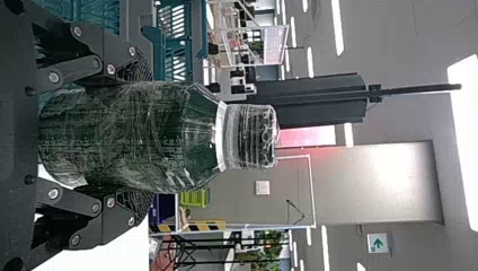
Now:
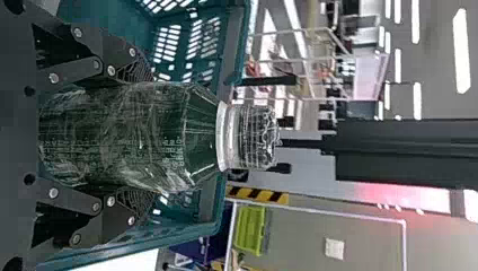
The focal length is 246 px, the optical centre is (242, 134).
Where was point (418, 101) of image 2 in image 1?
[311, 62]
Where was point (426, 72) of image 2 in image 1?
[314, 37]
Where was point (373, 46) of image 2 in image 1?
[272, 13]
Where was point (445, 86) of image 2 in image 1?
[328, 48]
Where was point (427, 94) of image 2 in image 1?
[316, 56]
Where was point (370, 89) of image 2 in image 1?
[277, 55]
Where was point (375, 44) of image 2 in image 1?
[274, 11]
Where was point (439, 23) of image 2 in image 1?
out of view
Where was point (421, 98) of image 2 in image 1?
[312, 60]
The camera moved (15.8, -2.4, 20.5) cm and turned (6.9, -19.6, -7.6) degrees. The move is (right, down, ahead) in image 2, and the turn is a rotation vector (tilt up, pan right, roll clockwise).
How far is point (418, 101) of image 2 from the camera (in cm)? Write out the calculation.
Match in image 1: (311, 62)
Lens distortion: small
With the camera's turn undone = (311, 62) rotated by (-6.9, 19.6, 7.6) degrees = (421, 101)
Shift in x = 421 − 418 = 3 px, too small to triangulate
Depth by eye ≈ 500.7 cm
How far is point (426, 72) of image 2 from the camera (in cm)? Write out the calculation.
Match in image 1: (314, 37)
Lens distortion: small
With the camera's turn undone = (314, 37) rotated by (-6.9, 19.6, 7.6) degrees = (428, 73)
Shift in x = 428 − 426 = 2 px, too small to triangulate
Depth by eye ≈ 481.3 cm
